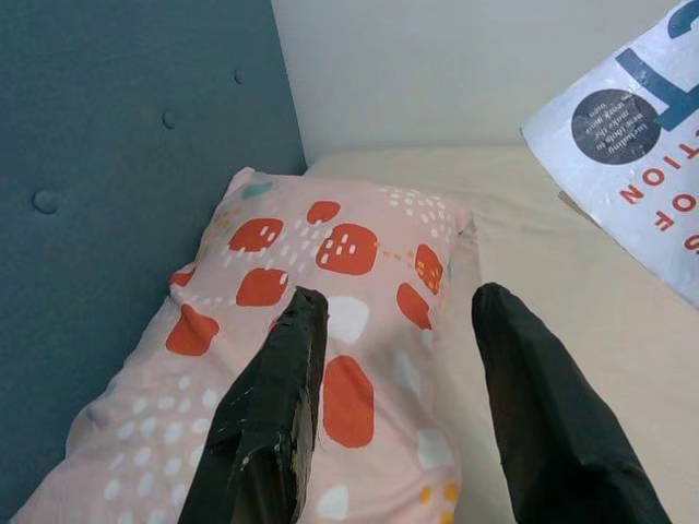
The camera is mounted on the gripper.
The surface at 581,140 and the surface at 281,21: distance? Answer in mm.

About 881 mm, straight-line.

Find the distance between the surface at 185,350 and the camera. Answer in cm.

About 42.0 cm from the camera.

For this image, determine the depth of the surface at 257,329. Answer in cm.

Its depth is about 42.5 cm.

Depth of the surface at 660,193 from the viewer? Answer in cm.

About 17.4 cm.

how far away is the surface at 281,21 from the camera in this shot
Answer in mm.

About 904 mm from the camera.

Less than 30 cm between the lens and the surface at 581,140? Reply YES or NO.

YES.

